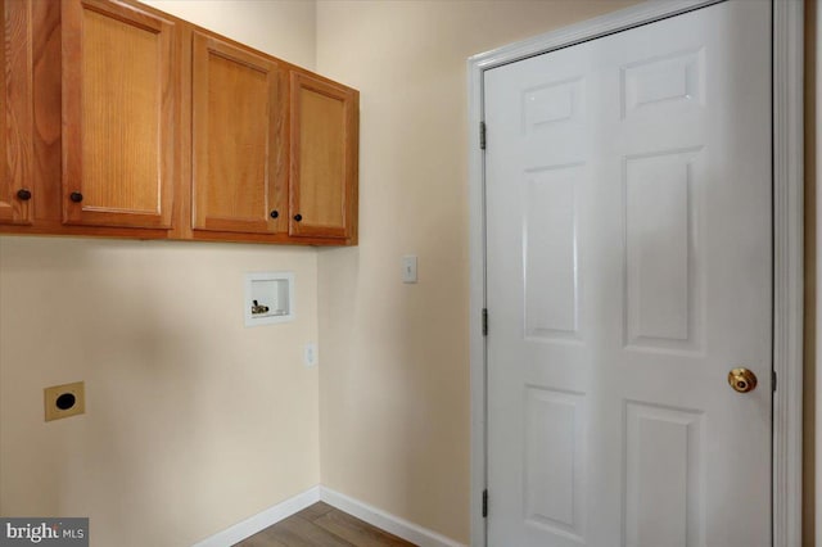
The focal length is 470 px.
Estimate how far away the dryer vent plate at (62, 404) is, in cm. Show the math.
Edge pixels: (43, 401), (85, 401)
True span: about 14.8 cm
Apparent span = 85 - 43 = 42 px
Distance from the camera = focal length * true span / apparent span = 470 * 14.8 / 42 = 165.6 cm
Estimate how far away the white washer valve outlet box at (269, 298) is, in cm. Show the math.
Edge pixels: (268, 272), (268, 323)
True span: about 25.7 cm
Apparent span = 323 - 272 = 51 px
Distance from the camera = focal length * true span / apparent span = 470 * 25.7 / 51 = 236.8 cm
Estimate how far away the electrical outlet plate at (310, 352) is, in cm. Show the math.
Edge pixels: (310, 342), (310, 366)
True span: about 13.1 cm
Apparent span = 366 - 342 = 24 px
Distance from the camera = focal length * true span / apparent span = 470 * 13.1 / 24 = 256.5 cm
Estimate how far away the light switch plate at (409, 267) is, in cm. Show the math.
Edge pixels: (410, 255), (410, 283)
True span: about 13.3 cm
Apparent span = 283 - 255 = 28 px
Distance from the camera = focal length * true span / apparent span = 470 * 13.3 / 28 = 223.2 cm
